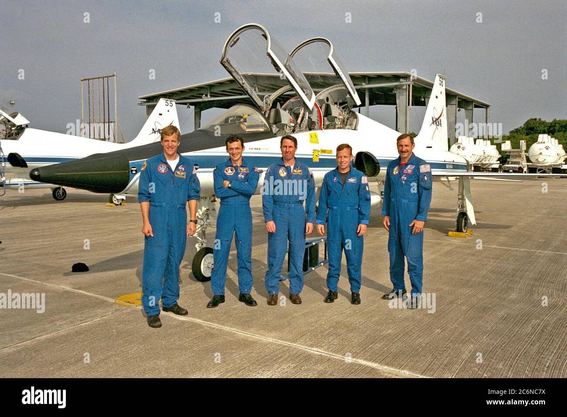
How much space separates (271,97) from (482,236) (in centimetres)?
569

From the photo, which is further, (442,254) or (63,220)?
(63,220)

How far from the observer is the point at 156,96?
31.4 metres

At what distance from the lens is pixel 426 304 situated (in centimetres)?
492

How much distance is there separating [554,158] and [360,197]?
49141mm

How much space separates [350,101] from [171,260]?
6123 millimetres

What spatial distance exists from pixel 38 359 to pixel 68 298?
179cm

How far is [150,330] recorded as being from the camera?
404cm

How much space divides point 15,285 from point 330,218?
4.11 meters

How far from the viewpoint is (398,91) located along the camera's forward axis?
124 ft

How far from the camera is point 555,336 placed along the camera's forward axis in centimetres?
397

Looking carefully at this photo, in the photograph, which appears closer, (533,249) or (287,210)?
(287,210)

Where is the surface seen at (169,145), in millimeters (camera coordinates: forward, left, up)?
(4367, 1140, 632)

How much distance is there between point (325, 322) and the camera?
14.2 feet

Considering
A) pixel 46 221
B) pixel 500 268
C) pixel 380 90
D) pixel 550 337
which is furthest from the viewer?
pixel 380 90

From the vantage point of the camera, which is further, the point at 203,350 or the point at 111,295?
the point at 111,295

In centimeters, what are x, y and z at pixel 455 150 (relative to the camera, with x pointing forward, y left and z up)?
(4306, -1685, 567)

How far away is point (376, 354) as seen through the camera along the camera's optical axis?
11.6 ft

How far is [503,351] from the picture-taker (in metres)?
3.63

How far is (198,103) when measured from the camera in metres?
26.8

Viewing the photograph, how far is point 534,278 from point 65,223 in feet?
36.3
